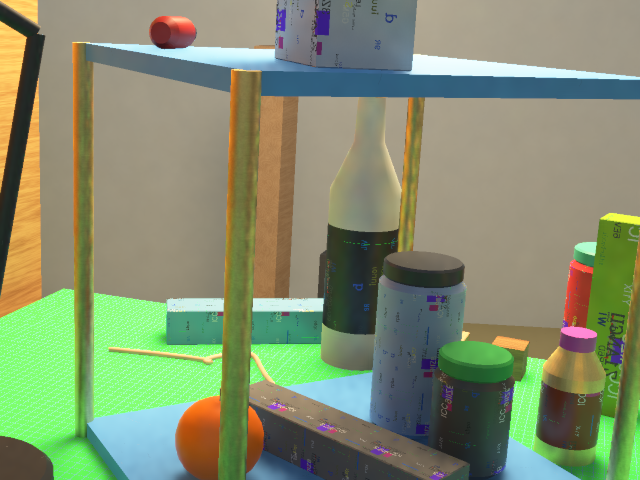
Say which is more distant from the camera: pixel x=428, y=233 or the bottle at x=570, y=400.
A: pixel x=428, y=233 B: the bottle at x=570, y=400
A
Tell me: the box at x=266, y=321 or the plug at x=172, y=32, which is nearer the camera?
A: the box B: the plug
B
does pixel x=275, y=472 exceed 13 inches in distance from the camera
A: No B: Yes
B
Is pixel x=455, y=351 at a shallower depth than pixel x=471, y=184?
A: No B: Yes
B
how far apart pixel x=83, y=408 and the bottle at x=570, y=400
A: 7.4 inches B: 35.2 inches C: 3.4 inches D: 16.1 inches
D
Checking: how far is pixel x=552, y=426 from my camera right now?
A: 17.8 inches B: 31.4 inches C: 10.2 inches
B
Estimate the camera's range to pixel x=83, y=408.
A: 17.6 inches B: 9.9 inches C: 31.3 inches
C
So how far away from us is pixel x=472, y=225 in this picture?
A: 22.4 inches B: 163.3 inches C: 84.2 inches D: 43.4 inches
B
